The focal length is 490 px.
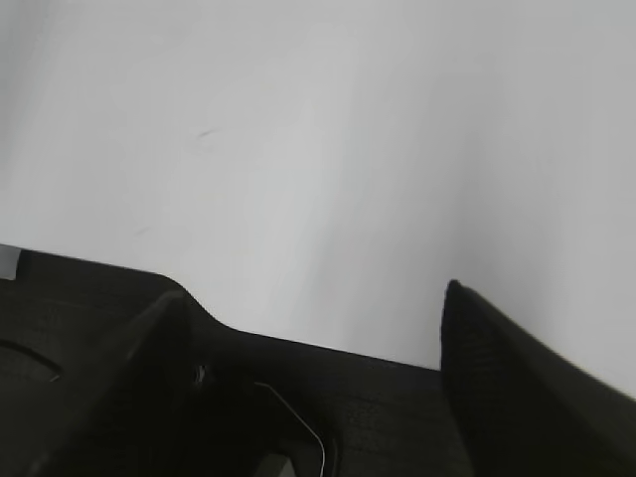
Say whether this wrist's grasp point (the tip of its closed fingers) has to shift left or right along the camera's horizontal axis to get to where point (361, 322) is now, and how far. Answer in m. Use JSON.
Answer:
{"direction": "right", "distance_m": 0.026}

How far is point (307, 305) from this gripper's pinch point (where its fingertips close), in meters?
0.182

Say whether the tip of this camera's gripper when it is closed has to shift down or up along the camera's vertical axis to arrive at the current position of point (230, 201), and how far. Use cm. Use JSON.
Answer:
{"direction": "up", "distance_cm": 3.8}

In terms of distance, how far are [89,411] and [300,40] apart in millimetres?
315

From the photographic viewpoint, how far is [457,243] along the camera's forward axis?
0.998 feet

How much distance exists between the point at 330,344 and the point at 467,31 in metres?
0.230

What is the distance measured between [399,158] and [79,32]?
248 mm

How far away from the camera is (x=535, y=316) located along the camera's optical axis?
0.954 ft

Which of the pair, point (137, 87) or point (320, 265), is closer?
point (320, 265)

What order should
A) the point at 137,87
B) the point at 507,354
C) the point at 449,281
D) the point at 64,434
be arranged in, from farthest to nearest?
the point at 137,87 > the point at 449,281 > the point at 507,354 > the point at 64,434

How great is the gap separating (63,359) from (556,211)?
39.79 inches

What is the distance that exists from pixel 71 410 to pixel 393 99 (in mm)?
293

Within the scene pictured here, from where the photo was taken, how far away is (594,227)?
0.301m

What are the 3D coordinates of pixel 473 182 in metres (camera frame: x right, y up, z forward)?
(0.098, 0.024, 0.313)

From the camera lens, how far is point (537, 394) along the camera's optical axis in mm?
77

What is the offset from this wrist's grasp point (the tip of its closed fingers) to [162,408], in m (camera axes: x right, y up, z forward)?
(-0.031, -0.013, -0.022)

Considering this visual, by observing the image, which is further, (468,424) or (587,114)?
(587,114)

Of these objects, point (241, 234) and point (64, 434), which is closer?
point (64, 434)

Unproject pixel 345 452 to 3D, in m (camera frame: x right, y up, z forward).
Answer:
(0.045, -0.414, 0.875)

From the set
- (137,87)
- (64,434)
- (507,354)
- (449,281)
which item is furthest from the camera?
(137,87)

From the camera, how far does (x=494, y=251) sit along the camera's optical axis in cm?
30.1

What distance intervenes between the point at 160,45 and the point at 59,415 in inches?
12.94

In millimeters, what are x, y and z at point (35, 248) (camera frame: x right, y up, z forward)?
(-185, -18, 320)

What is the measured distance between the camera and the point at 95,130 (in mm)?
337

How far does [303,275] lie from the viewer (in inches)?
12.01

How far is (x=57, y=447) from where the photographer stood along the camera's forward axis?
61 mm

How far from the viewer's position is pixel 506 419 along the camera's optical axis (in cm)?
8.7
